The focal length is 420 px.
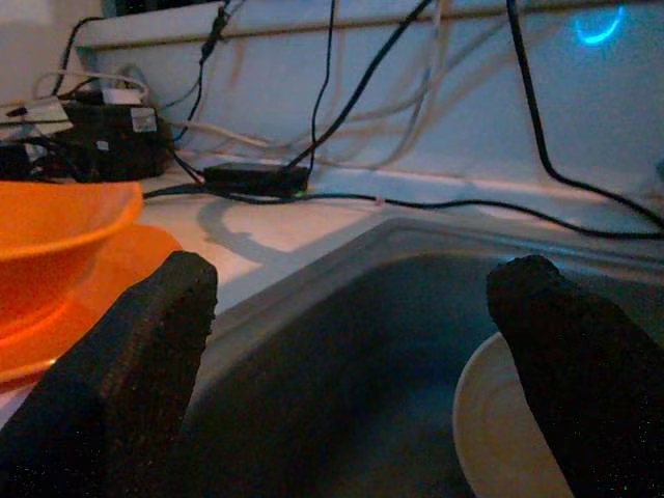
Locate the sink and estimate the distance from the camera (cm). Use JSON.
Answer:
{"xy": [342, 312], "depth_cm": 29.5}

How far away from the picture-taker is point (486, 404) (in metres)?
0.325

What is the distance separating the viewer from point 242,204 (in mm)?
485

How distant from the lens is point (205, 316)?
0.301 feet

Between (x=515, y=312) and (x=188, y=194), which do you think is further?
(x=188, y=194)

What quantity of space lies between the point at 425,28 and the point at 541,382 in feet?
1.340

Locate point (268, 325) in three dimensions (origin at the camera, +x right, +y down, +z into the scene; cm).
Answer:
(-3.7, 4.8, 24.0)

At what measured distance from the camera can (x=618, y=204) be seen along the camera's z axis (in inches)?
14.51

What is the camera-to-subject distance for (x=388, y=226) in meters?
0.404

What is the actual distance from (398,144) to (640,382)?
43.5cm

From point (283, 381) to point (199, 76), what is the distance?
19.32 inches

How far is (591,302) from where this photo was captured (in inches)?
2.94

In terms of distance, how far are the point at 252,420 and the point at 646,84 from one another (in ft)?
1.273

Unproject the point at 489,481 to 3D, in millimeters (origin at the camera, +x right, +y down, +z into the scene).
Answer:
(116, 179, 308)

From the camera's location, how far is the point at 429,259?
357mm

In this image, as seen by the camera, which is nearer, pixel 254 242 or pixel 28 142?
pixel 254 242

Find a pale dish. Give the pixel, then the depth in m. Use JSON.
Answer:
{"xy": [497, 437], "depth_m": 0.321}

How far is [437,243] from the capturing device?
374 mm

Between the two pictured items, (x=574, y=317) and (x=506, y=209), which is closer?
(x=574, y=317)
